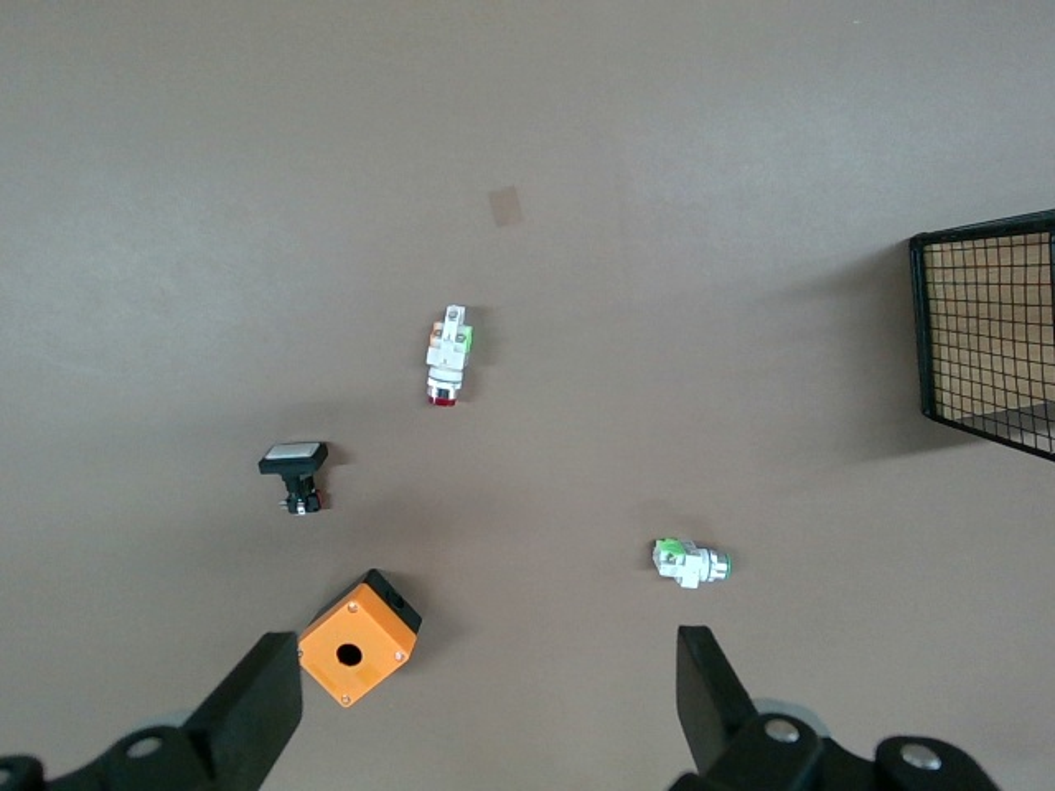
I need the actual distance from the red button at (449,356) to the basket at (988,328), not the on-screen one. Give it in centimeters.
41.2
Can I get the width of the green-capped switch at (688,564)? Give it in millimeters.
38
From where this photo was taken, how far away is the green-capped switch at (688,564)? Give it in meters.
0.545
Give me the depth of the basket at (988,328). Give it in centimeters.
47.7
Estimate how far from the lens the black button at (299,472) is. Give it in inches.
21.0
